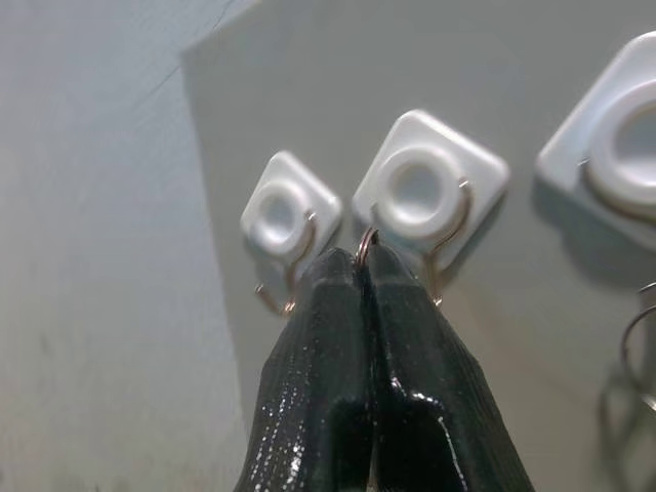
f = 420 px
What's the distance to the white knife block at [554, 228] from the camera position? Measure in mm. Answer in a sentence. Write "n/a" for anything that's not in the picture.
n/a
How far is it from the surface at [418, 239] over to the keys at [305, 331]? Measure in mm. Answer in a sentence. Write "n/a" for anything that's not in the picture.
n/a
